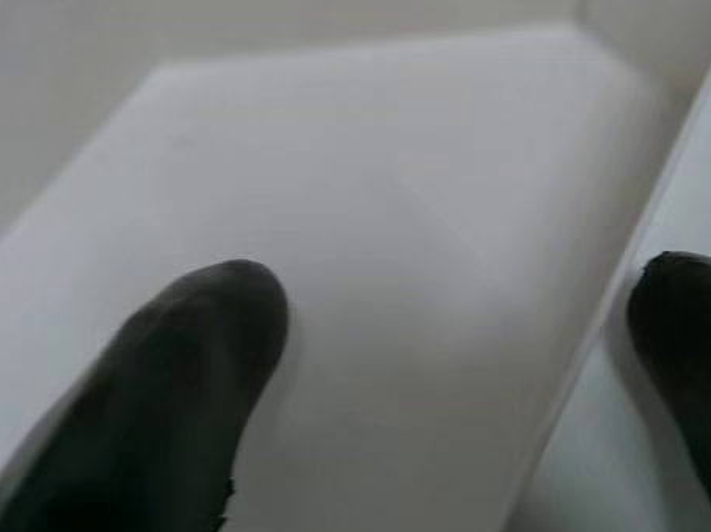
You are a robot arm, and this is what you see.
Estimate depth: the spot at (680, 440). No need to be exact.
92 mm
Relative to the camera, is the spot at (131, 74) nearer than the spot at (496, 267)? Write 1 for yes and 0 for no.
0
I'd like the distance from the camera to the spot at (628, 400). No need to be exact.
98 mm
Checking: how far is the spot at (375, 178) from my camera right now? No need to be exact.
137 mm
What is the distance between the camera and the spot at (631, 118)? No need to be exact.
129 mm
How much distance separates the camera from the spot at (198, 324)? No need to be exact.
78 mm
